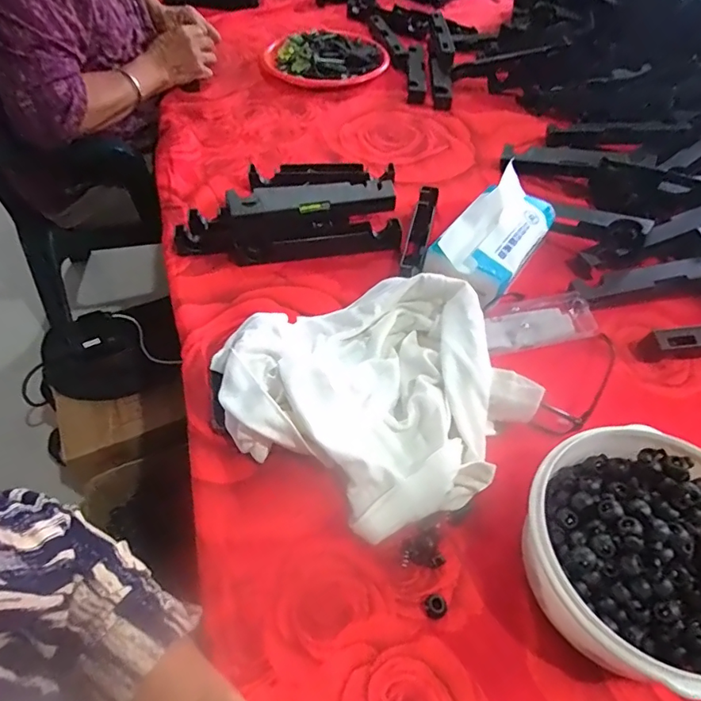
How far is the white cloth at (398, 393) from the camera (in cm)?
44.9
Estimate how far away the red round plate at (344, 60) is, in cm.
91.4
